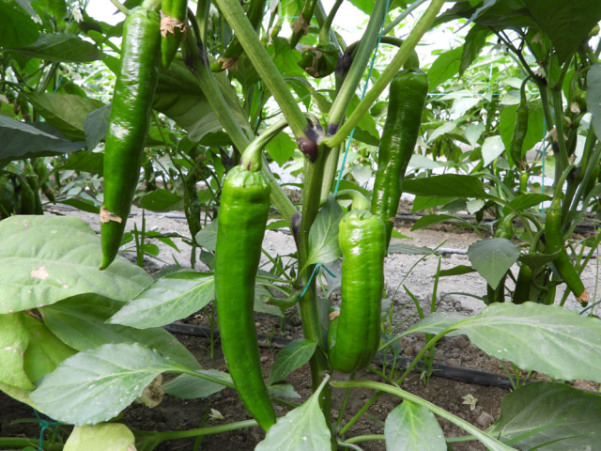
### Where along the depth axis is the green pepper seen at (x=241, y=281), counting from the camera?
16.2 inches

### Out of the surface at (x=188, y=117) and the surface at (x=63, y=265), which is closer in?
The surface at (x=63, y=265)

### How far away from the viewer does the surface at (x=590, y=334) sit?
16.2 inches

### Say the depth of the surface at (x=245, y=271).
16.1 inches

